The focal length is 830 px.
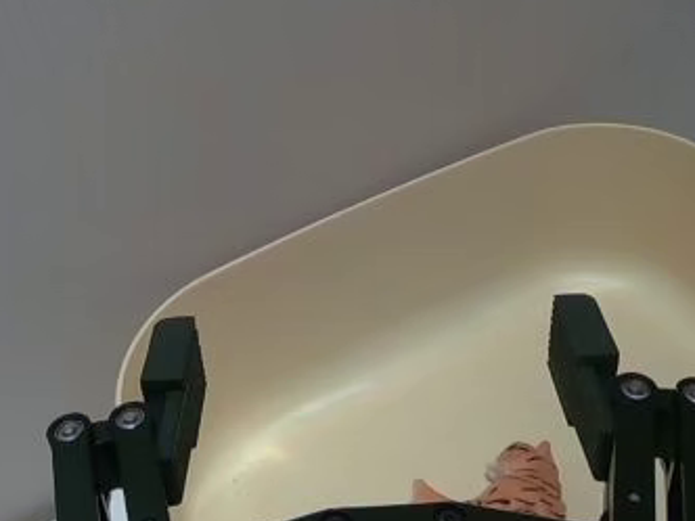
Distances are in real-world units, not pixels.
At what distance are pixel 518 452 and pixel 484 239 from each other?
0.279ft

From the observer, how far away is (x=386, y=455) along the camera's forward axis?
310 millimetres

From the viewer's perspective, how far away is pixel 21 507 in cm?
30.8

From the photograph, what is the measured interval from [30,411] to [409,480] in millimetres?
135

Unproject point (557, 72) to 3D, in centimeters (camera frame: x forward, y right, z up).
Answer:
(33.3, 8.6, 7.7)

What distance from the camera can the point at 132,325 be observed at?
0.289 meters

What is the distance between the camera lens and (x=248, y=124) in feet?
0.860

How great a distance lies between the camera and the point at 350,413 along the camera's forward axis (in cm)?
32.3

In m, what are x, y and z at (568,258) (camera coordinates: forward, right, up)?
(0.372, 0.099, 0.001)

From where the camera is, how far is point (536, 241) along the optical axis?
361 millimetres

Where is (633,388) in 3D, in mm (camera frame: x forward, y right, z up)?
(153, 52, -23)

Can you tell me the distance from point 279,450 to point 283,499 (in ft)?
0.062

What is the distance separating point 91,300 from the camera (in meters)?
0.271

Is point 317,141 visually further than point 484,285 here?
No

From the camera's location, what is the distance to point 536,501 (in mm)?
293

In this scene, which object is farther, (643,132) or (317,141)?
(643,132)

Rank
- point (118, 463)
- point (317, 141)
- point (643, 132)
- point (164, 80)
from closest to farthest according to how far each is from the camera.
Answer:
1. point (118, 463)
2. point (164, 80)
3. point (317, 141)
4. point (643, 132)

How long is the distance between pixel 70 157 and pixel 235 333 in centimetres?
8.9

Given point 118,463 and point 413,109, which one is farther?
point 413,109

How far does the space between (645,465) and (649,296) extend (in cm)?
24.3

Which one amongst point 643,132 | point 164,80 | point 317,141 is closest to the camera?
point 164,80

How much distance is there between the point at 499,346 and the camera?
34.6cm

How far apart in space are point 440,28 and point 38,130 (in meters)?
0.140
